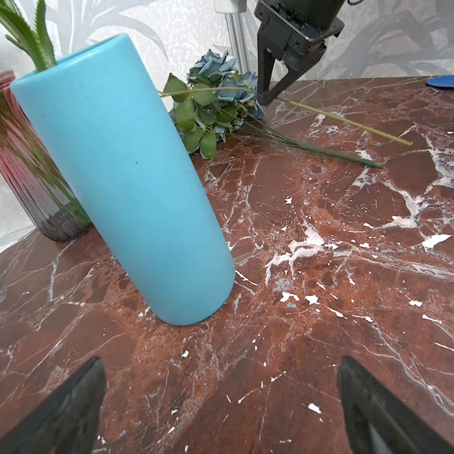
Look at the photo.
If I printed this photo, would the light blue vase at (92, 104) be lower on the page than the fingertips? no
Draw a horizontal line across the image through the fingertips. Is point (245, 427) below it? yes
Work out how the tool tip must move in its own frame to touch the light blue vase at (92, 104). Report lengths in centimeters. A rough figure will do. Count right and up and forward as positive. (-7, 8, 9)
